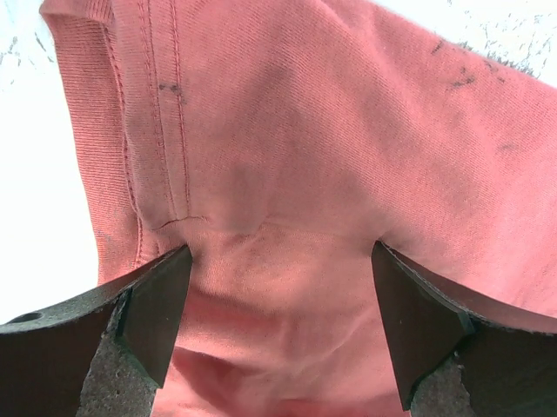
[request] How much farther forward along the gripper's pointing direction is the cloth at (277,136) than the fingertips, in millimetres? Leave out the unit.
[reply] 15
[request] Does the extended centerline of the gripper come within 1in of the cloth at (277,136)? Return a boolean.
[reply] false
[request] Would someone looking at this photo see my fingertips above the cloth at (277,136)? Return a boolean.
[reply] false
